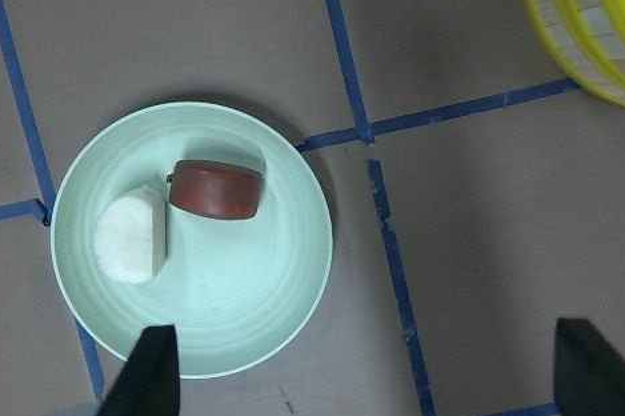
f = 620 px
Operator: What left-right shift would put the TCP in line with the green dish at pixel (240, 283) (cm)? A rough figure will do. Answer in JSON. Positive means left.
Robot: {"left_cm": 7}
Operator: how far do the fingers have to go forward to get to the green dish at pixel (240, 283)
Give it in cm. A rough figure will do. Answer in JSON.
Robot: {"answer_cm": 29}
